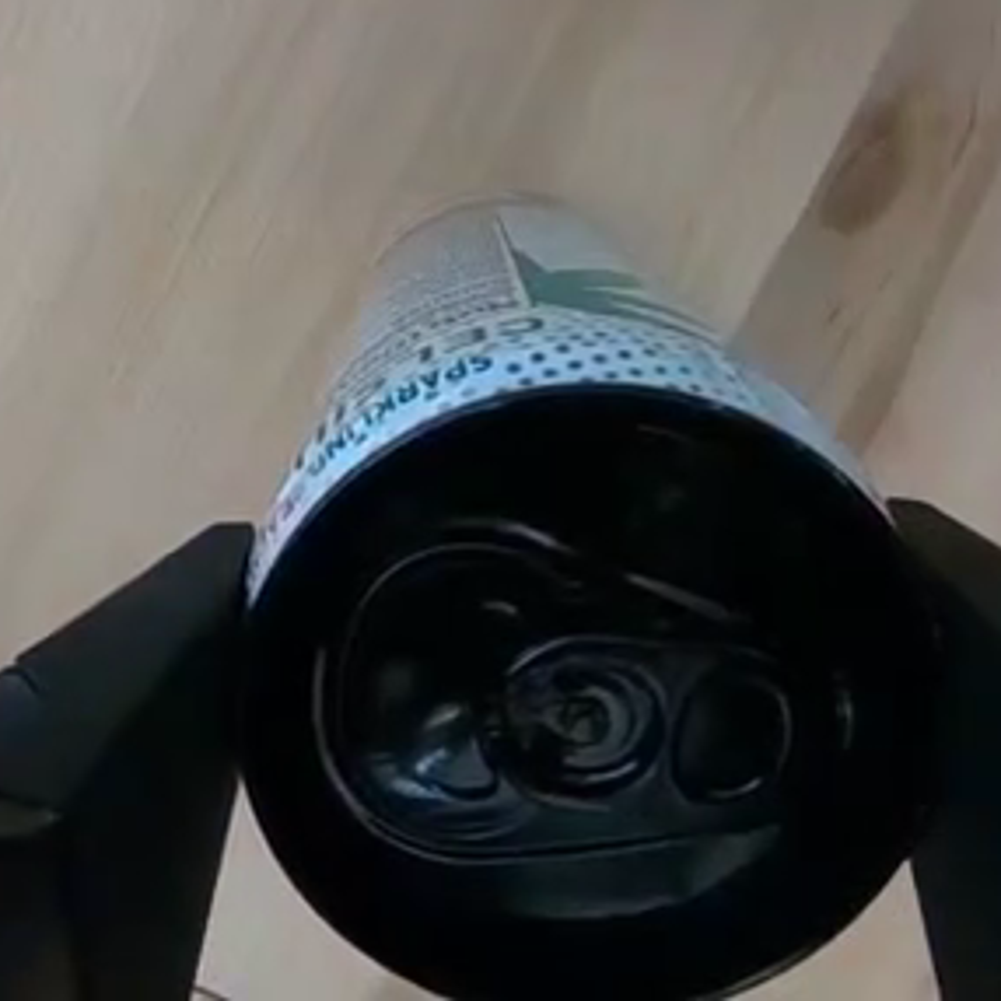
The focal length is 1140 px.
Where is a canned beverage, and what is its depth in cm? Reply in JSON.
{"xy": [586, 691], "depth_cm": 9.2}
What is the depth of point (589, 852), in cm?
9.3
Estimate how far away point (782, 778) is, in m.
0.09
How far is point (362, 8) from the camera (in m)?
0.23
